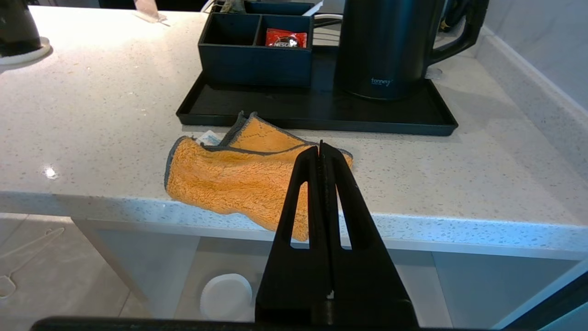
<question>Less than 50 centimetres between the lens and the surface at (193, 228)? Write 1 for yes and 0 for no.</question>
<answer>1</answer>
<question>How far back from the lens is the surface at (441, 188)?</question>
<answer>31.8 centimetres.</answer>
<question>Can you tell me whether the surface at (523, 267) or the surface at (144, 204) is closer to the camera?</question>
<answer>The surface at (144, 204).</answer>
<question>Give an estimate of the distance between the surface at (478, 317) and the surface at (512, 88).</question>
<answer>38.7 centimetres.</answer>
